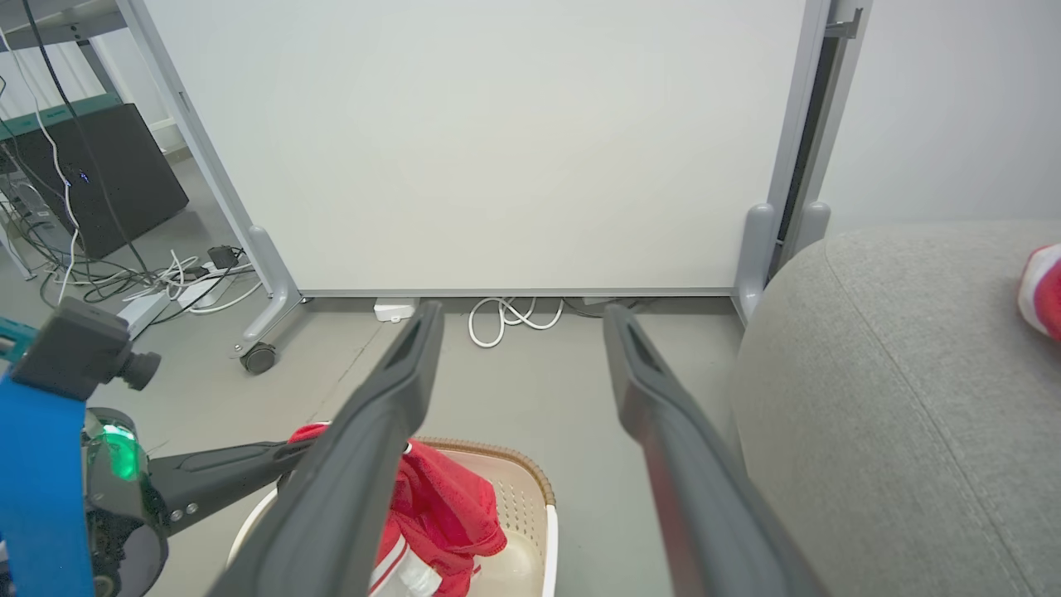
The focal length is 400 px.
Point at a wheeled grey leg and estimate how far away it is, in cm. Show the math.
Position in the image: (757, 245)
Edges: (743, 323), (765, 203)
Span in pixels = √((765 − 743)² + (323 − 203)²) = 122 px
Real span ≈ 20.6 cm
Depth = focal length × real span / span in pixels = 400 × 20.6 / 122 = 67.5 cm
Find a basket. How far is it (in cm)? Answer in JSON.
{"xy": [517, 575], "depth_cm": 46.2}
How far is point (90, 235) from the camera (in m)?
1.399
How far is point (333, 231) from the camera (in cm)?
80.7
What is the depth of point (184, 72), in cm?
65.8
